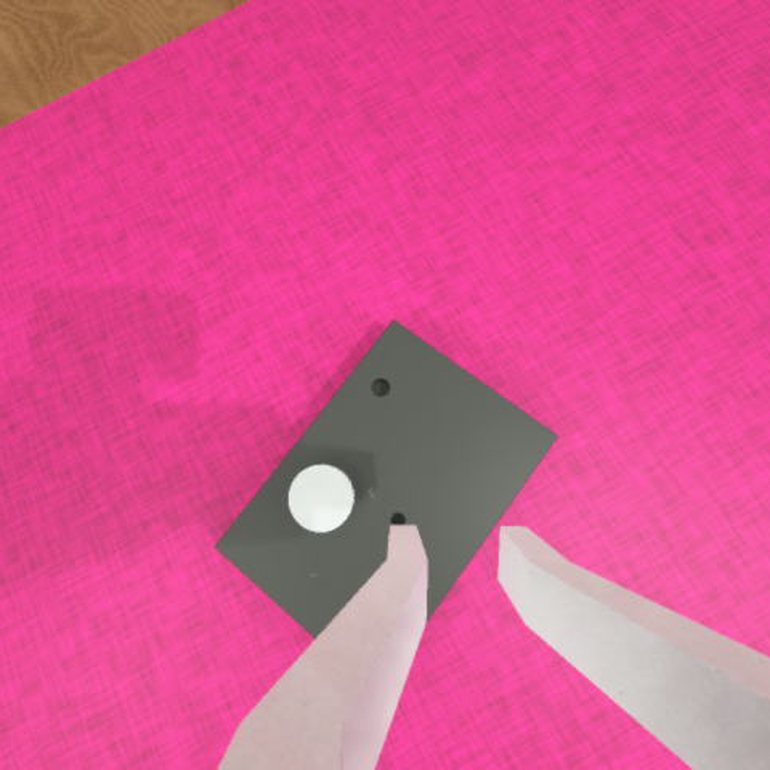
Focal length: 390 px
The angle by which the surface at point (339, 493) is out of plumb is 90 deg.
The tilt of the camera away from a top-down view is 10 deg.
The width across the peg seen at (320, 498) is 2.6cm.
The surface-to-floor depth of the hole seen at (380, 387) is 0.7cm.
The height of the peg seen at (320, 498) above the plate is 0.7cm.
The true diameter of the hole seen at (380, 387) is 0.8cm.
